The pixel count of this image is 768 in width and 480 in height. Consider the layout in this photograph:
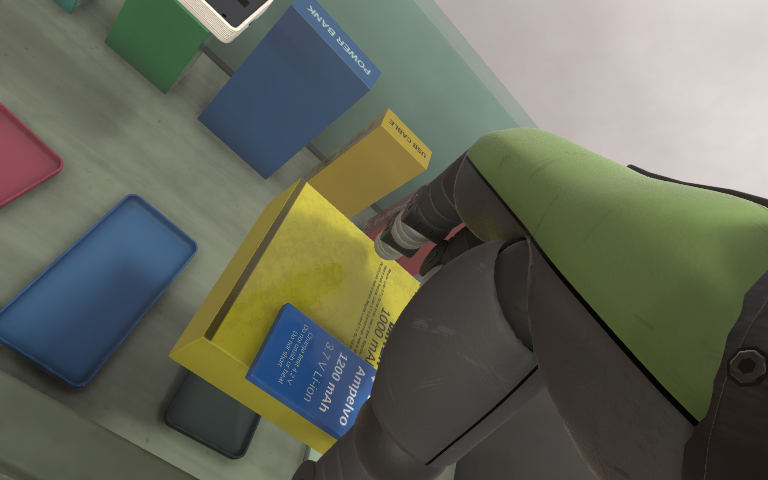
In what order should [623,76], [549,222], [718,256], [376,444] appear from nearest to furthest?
[718,256] → [549,222] → [376,444] → [623,76]

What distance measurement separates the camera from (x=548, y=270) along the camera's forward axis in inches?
3.04

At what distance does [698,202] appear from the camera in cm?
6.9

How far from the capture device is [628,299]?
0.210 feet

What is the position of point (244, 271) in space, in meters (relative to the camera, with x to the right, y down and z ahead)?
(-0.053, 0.012, 0.192)

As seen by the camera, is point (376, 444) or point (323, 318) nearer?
point (376, 444)

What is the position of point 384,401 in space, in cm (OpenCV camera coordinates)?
(0.0, 3.3, 10.3)

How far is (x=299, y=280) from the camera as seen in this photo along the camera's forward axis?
0.209 m

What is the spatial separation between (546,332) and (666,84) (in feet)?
1.809

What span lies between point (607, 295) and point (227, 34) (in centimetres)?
25.6

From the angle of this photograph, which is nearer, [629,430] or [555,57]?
[629,430]

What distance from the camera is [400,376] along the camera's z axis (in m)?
0.098

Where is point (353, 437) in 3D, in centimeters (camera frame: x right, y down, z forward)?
(-0.7, 4.4, 11.3)

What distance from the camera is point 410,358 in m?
0.096

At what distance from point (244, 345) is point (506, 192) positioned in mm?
117

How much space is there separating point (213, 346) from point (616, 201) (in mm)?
142

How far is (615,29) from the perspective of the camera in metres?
0.500

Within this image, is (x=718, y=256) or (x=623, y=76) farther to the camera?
(x=623, y=76)

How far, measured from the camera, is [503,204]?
0.338 ft

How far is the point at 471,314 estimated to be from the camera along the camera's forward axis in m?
0.089

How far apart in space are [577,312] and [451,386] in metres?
0.032

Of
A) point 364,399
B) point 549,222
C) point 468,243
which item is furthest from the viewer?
point 364,399

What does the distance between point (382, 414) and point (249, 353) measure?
9.1 cm
